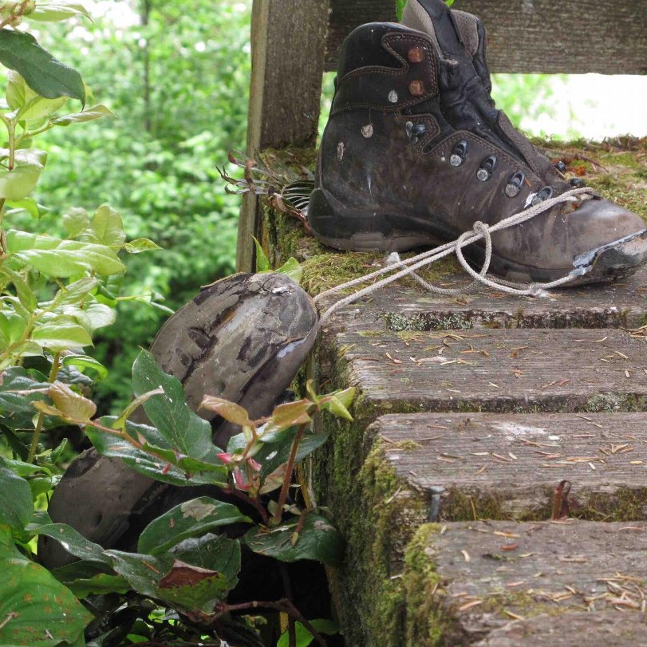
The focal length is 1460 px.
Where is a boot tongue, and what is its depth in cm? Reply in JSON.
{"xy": [472, 61], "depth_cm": 123.8}
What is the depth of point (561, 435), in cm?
93.3
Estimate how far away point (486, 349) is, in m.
1.047
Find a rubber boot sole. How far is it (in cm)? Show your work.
Location: (428, 236)
Edges: (309, 220), (641, 266)
Span in pixels = sqrt((641 - 309)^2 + (266 - 220)^2) = 335 px
Physical span ≈ 28.4 cm
Distance from the camera = focal length * physical span / span in pixels = 1460 * 28.4 / 335 = 123.8 cm
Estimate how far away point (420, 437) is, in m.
0.920
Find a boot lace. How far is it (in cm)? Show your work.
Location: (456, 247)
Edges: (313, 301), (592, 195)
Span in pixels = sqrt((592 - 313)^2 + (301 - 195)^2) = 298 px
Physical span ≈ 23.9 cm
Distance from the camera = focal length * physical span / span in pixels = 1460 * 23.9 / 298 = 117.1 cm
